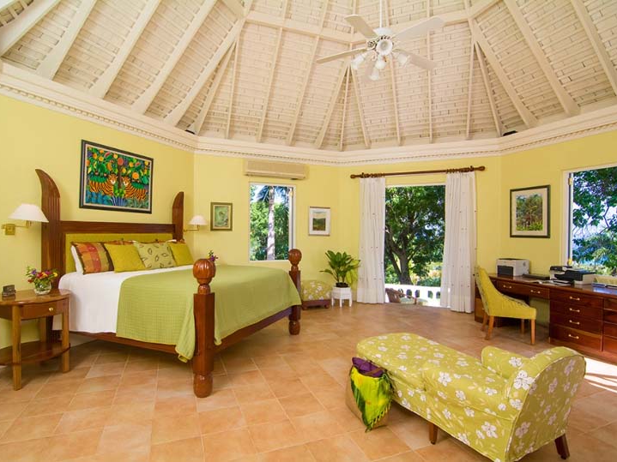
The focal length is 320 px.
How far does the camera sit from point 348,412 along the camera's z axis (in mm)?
2679

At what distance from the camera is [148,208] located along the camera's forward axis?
16.7 ft

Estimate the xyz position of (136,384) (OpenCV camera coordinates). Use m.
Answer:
(-1.65, 1.48, 3.12)

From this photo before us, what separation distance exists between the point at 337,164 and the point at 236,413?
5491mm

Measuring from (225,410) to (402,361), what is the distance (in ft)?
4.96

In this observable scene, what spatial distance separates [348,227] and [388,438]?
5005mm

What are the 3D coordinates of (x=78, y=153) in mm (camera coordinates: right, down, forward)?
(-2899, -975, 4087)

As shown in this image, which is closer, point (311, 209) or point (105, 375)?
point (105, 375)

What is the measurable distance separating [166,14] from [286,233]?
417 cm

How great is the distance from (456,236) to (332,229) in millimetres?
2475

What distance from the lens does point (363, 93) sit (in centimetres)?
620

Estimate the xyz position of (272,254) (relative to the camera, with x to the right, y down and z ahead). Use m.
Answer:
(-0.75, 0.48, 6.81)

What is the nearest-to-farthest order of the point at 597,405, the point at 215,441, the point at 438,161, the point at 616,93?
the point at 215,441 < the point at 597,405 < the point at 616,93 < the point at 438,161

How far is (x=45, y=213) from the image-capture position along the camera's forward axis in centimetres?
365

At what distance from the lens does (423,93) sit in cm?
589

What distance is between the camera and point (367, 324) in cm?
524

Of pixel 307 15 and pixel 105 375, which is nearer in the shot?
pixel 105 375

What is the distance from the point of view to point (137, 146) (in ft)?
16.0

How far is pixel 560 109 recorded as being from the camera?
510 centimetres

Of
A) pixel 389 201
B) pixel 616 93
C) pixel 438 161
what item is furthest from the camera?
pixel 389 201

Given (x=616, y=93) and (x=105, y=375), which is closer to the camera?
(x=105, y=375)

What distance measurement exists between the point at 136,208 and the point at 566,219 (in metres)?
6.57

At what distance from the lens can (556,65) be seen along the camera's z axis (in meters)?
4.62
